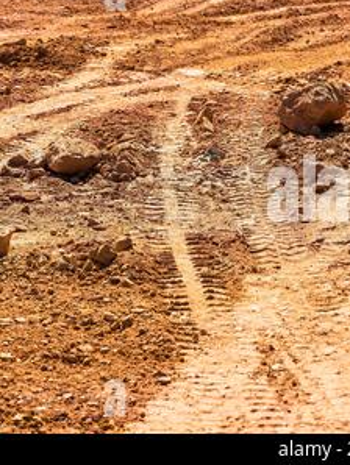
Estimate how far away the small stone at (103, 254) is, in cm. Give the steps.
Edges: (94, 264), (113, 247)
Real size ≈ 19.4 cm
Size in the image = √((113 − 94)² + (264 − 247)²) = 25 px
Focal length ≈ 1320 px
Distance from the camera = focal length × real size ÷ size in the image = 1320 × 19.4 ÷ 25 = 1024.3 cm
